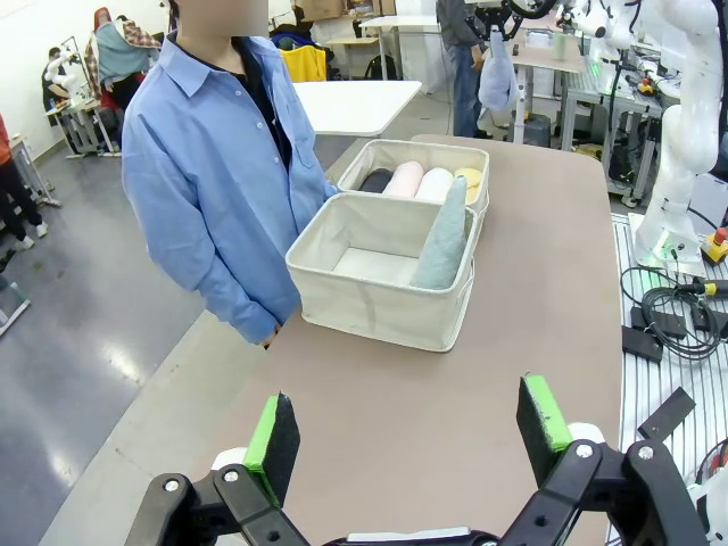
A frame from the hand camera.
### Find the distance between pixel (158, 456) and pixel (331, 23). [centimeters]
Best guess: 453.9 cm.

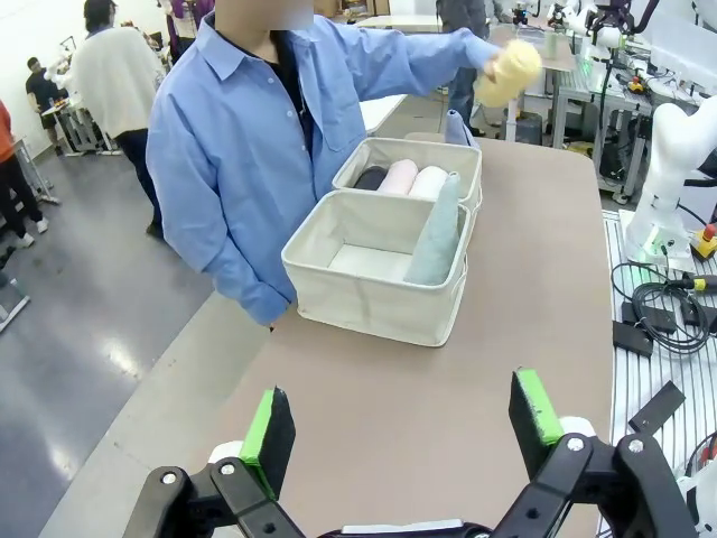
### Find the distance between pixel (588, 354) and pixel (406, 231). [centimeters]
Best guess: 41.4 cm.

